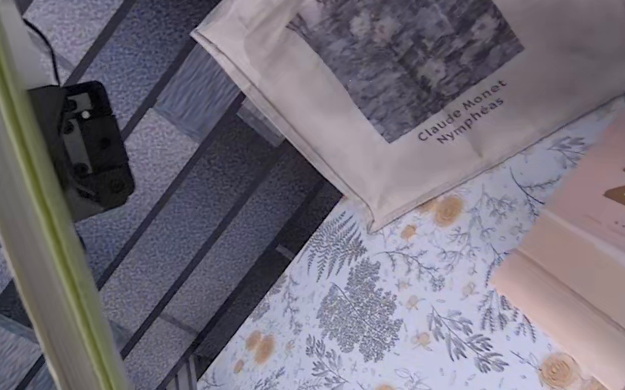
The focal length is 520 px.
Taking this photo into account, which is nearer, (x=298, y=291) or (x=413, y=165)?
(x=413, y=165)

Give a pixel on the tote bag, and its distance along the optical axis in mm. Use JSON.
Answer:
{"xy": [432, 15], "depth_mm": 487}

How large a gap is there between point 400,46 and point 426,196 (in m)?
0.174

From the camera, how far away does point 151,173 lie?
728mm

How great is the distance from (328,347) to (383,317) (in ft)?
0.268

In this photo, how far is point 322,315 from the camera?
63.5 cm

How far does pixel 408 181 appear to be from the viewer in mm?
608

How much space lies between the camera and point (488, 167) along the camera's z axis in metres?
0.554

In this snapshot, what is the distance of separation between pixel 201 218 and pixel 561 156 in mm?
495

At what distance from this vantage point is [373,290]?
58.5 cm

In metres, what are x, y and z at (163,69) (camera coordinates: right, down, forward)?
(-0.192, -0.151, 0.689)

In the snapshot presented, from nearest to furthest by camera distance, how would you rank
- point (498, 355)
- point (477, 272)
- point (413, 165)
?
point (498, 355) < point (477, 272) < point (413, 165)

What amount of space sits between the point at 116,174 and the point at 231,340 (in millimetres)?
519

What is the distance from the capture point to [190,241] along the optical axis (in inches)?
30.67

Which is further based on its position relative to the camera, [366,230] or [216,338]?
[216,338]

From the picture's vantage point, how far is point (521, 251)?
0.459m

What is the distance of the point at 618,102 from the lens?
18.68 inches

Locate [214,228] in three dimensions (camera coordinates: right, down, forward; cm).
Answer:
(-14.5, 4.9, 78.4)
